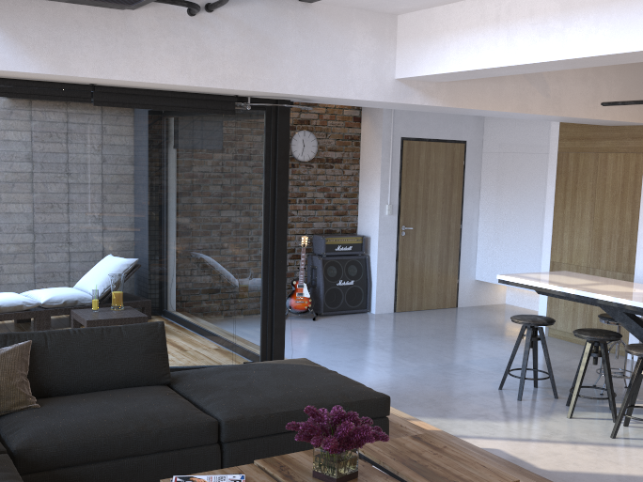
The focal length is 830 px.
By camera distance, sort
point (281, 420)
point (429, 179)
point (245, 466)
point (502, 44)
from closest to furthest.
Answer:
point (245, 466) → point (281, 420) → point (502, 44) → point (429, 179)

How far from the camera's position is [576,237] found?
28.1ft

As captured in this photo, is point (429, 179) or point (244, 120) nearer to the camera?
point (244, 120)

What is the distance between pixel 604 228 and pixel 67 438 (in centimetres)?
610

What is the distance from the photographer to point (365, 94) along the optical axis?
6004 mm

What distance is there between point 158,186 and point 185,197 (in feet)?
0.69

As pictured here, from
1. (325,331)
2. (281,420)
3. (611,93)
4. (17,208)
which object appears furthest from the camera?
(325,331)

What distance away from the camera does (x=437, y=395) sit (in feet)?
21.5

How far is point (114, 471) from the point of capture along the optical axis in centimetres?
379

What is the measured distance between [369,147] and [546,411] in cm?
471

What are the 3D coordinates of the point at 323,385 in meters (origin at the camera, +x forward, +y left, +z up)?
(4.59, -0.01, -0.80)

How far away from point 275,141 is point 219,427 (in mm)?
2750

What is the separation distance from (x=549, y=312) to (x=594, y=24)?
4913 millimetres

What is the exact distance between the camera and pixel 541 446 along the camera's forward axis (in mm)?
5374

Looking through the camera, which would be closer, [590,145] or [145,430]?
[145,430]

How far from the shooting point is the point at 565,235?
28.5 ft

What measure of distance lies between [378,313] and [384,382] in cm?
321

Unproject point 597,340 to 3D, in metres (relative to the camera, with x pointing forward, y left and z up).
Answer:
(5.92, -1.99, -0.72)

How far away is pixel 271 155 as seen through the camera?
627 cm

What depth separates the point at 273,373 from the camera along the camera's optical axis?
481 centimetres

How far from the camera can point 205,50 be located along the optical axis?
5.38 meters

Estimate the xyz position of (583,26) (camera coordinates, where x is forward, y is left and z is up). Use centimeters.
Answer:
(457, -143, 117)

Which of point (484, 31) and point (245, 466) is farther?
point (484, 31)
